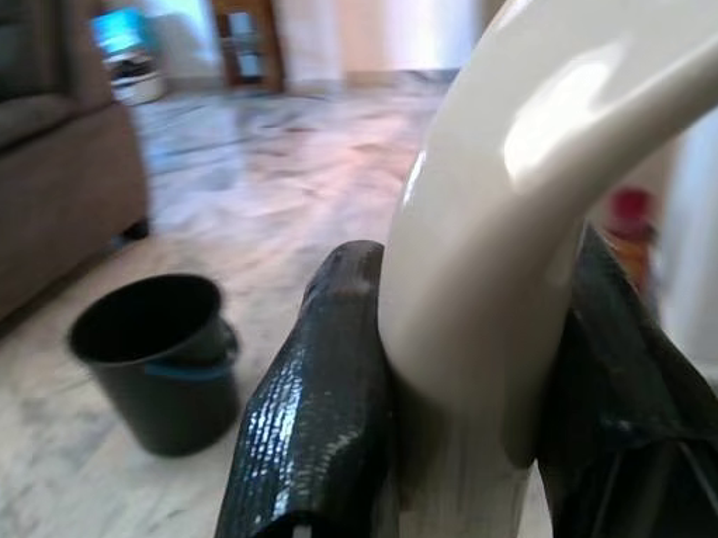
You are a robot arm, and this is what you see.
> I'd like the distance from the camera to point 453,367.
Its depth is about 0.061 m.
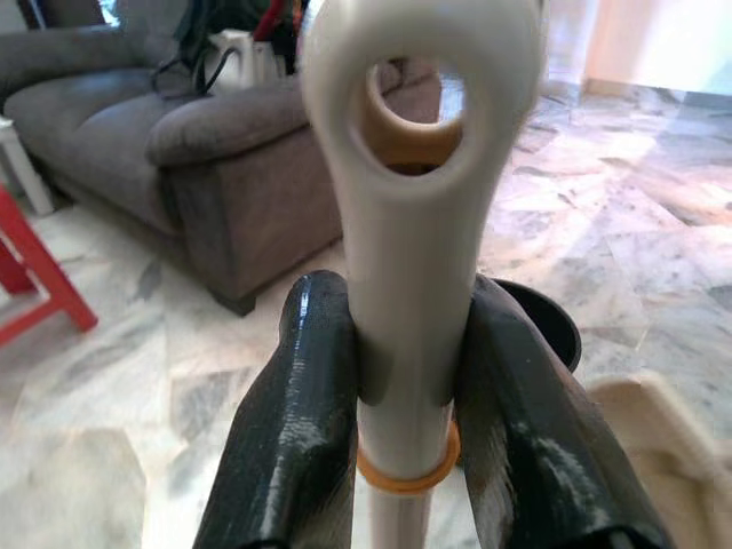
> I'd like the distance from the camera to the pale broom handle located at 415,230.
Its depth is about 0.063 m.
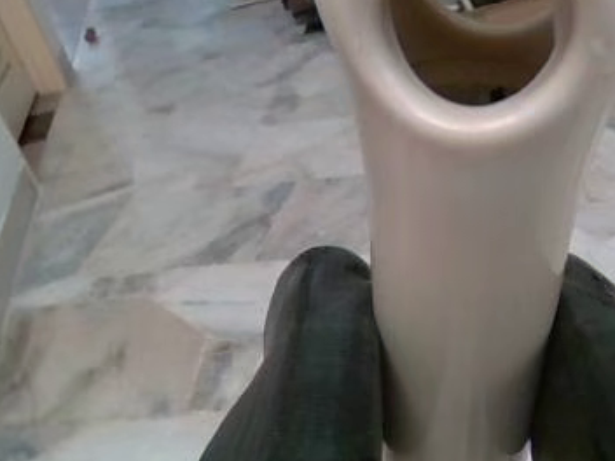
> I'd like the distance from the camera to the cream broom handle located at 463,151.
Its depth is about 0.059 m.
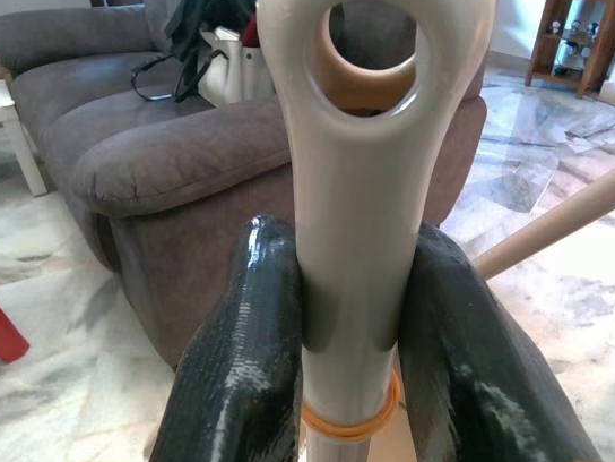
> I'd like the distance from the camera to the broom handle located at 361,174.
Its depth is about 0.064 m.
